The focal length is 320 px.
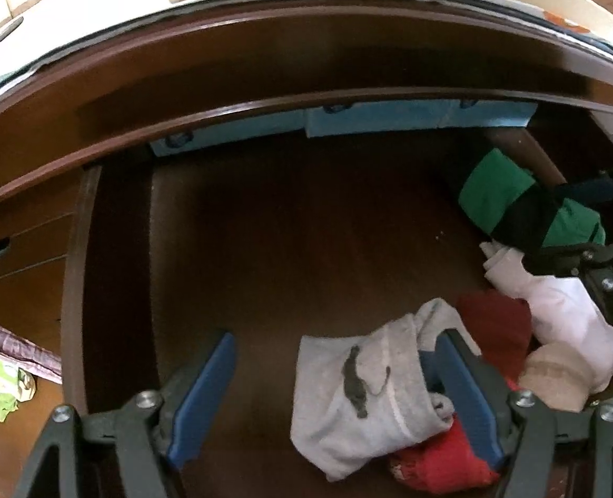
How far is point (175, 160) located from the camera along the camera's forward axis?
248 millimetres

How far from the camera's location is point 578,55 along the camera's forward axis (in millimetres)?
112

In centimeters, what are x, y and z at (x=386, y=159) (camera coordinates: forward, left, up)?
(25.1, -6.4, 7.3)

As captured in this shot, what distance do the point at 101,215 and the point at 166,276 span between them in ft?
0.23

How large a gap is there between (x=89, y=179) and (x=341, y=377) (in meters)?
0.16

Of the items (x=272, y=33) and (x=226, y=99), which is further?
(x=226, y=99)

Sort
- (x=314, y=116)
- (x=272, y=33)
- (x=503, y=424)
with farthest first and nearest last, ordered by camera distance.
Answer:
(x=314, y=116)
(x=272, y=33)
(x=503, y=424)

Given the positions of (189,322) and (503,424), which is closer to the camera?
(503,424)

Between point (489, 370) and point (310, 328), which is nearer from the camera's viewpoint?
point (489, 370)

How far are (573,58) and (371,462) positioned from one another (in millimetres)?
264

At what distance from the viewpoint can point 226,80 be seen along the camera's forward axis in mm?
114

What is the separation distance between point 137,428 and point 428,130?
0.30m

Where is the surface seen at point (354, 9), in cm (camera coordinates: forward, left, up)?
(9.3, -1.5, 8.7)

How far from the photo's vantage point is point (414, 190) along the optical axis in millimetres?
237

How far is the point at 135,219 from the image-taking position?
0.19 m

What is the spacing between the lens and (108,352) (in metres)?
0.12

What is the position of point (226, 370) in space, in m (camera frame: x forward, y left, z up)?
(0.107, 0.029, -0.043)

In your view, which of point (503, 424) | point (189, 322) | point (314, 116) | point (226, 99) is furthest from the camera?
point (314, 116)

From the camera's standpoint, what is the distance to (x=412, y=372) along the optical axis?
0.395ft

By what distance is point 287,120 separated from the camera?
0.806 ft

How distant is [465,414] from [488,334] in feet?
0.28

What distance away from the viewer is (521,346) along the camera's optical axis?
0.14m

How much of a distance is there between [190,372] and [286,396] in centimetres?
9.1
